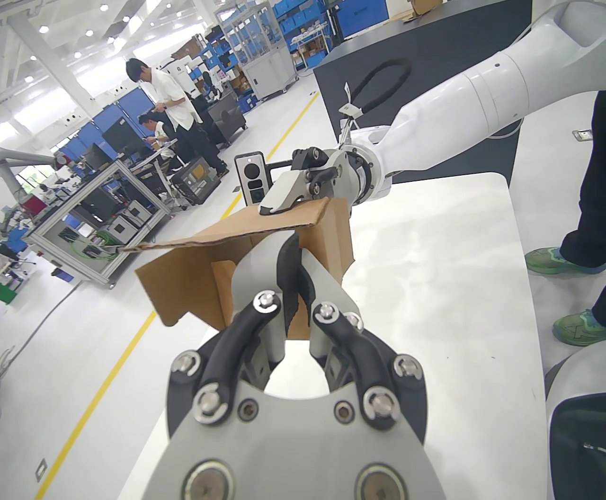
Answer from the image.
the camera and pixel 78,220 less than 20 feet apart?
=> yes
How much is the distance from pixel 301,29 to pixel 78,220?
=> 21.6 feet
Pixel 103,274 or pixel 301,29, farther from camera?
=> pixel 301,29
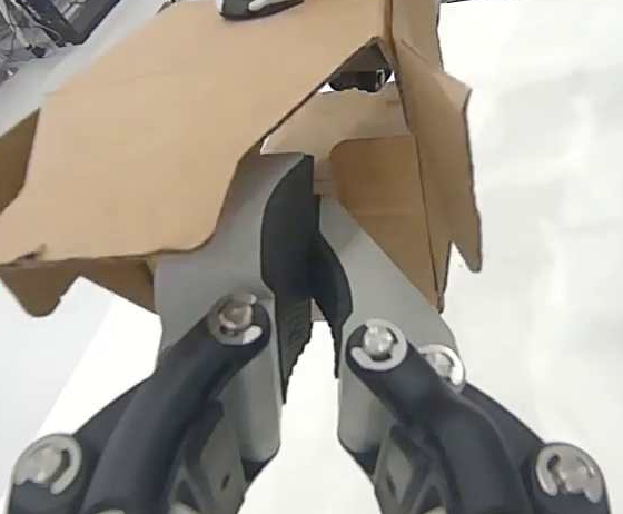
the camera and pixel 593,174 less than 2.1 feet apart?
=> yes
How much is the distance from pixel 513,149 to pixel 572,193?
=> 0.2 feet
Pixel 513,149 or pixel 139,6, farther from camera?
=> pixel 139,6
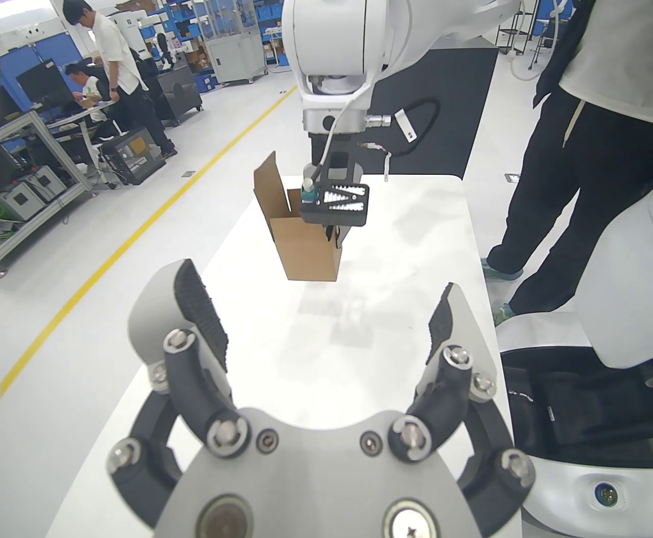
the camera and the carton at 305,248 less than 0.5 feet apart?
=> no
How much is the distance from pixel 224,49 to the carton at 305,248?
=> 21.4 feet
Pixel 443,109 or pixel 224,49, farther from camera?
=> pixel 224,49
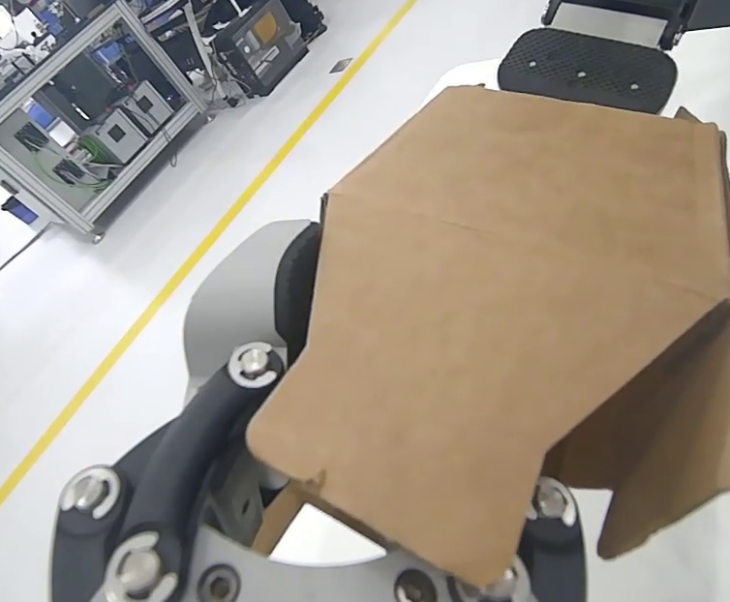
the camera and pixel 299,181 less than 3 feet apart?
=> no
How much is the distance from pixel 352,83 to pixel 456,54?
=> 1.8 feet
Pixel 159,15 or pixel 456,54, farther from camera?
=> pixel 159,15
